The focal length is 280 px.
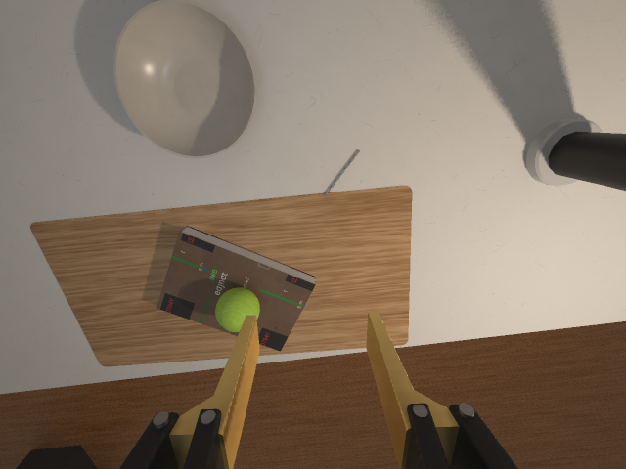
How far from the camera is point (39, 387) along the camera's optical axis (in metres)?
0.589

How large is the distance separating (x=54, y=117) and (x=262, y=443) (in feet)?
6.613

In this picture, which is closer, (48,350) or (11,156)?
(11,156)

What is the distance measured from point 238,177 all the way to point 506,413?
6.842ft

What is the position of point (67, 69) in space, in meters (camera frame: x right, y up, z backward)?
(-0.323, 0.217, -0.371)

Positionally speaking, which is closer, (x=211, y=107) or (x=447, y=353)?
(x=211, y=107)

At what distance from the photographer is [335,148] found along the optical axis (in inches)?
15.93

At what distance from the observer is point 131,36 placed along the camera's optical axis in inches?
12.72

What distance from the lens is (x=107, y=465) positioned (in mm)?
1867

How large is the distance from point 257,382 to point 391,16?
169.5 centimetres

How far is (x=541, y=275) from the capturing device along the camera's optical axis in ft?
1.571

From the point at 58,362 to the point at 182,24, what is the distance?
65.6cm

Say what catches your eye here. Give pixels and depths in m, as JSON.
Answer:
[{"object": "ball", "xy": [236, 308], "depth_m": 0.405}, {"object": "book", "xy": [225, 270], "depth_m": 0.449}, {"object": "bowl", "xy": [185, 78], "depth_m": 0.370}]

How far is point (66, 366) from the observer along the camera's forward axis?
0.567 m

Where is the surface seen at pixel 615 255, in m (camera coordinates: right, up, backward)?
(0.499, -0.035, -0.464)

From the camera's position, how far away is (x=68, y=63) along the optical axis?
0.368 metres

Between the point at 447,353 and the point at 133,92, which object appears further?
the point at 447,353

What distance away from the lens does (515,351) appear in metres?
1.474
